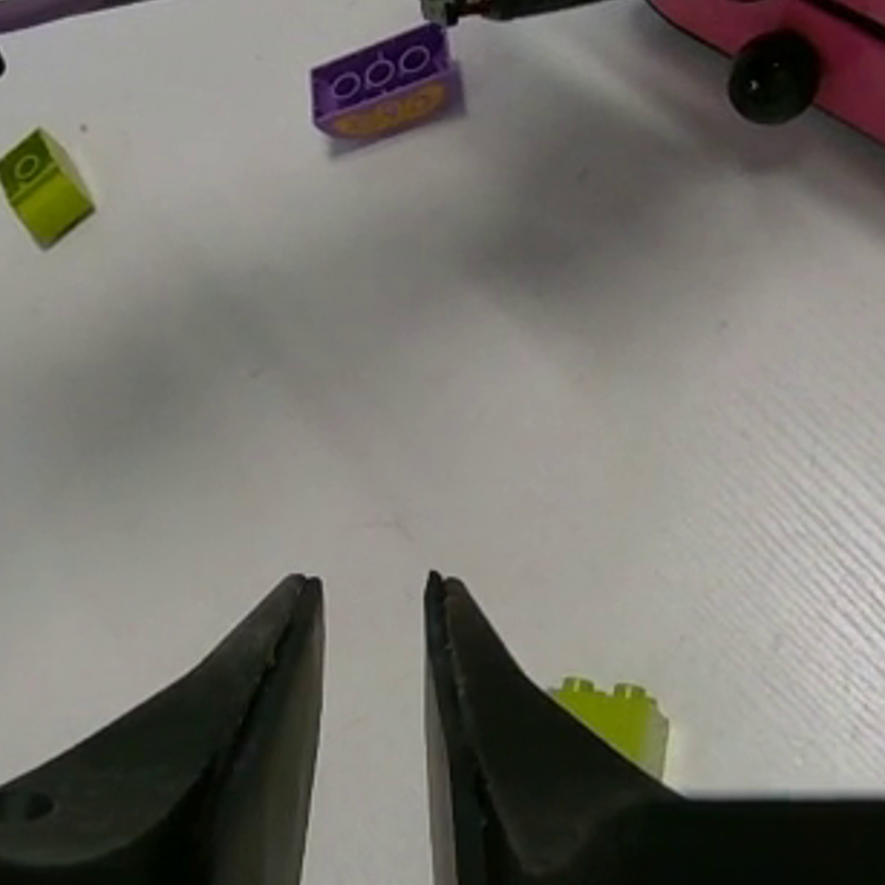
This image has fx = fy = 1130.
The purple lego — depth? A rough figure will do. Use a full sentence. In this image, the depth of the purple lego is roughly 0.47 m.
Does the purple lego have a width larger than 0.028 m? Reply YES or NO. YES
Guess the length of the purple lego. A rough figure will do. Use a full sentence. Along its longest axis, the purple lego measures 0.06 m.
